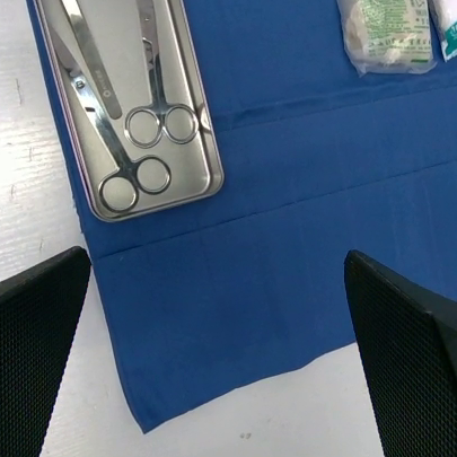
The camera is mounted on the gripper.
Operator: From the wrist camera view, how far is the royal-blue cloth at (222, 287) from the fingertips? Answer in centimetres. A rough figure will do.
Robot: ~19 cm
Operator: From the wrist camera view, how far is the small steel tray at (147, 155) from the fingertips? Answer in centimetres. A rough figure will do.
Robot: ~18 cm
